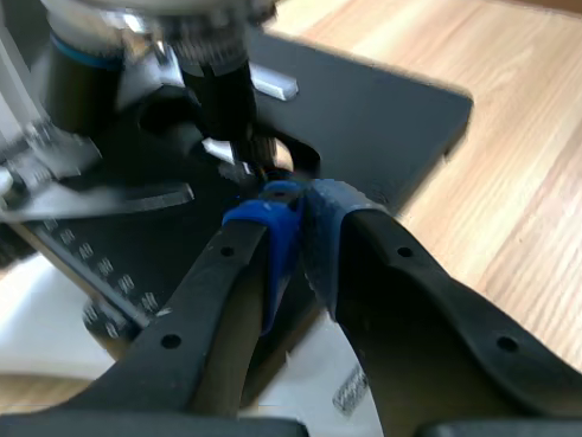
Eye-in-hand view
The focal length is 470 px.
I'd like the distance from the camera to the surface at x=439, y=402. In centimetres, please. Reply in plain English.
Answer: Maybe 7.9 cm.
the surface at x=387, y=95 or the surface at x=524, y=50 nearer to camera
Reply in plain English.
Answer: That would be the surface at x=387, y=95.
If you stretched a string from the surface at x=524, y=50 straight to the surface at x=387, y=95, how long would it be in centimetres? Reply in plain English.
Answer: roughly 43.3 cm
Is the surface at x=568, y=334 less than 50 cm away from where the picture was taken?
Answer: Yes
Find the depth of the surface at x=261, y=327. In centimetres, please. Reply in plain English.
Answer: The surface at x=261, y=327 sits about 11.2 cm away.
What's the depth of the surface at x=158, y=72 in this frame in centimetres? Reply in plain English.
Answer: Roughly 19.8 cm.
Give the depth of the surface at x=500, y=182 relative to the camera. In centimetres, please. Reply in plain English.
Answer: It's 39.6 cm away.
